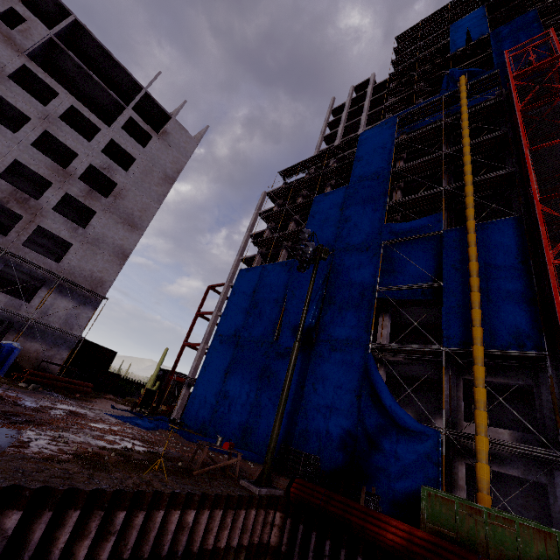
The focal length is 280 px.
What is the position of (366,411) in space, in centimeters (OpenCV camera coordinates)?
(473, 723, 1538)

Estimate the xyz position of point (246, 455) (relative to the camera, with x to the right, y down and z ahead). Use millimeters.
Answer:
(-2017, 10505, 16766)

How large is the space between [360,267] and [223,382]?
14609 millimetres

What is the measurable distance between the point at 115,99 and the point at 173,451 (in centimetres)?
3562

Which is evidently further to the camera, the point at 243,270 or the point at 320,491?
the point at 243,270

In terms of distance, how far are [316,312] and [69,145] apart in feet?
92.0

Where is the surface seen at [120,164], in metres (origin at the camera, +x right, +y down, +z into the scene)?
(-19.30, -13.91, 33.84)

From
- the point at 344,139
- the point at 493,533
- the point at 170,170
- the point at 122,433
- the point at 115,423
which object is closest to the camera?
the point at 493,533

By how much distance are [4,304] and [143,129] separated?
2299 centimetres

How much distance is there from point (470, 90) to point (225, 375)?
3294 cm

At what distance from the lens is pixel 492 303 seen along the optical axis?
47.6 ft

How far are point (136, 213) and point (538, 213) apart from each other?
111 ft

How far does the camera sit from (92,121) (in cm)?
2847

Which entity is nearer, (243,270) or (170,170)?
(243,270)

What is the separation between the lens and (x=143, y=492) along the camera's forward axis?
6.71 meters

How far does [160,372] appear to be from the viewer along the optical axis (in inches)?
1668

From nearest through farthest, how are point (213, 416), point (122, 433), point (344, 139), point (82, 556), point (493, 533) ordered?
point (82, 556)
point (493, 533)
point (122, 433)
point (213, 416)
point (344, 139)

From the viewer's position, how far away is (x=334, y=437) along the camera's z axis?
51.7ft

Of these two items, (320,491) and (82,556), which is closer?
(82,556)

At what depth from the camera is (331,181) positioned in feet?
106

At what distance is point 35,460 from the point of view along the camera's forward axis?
21.5ft

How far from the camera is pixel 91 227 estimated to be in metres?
27.4

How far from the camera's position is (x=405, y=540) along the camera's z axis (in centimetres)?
755
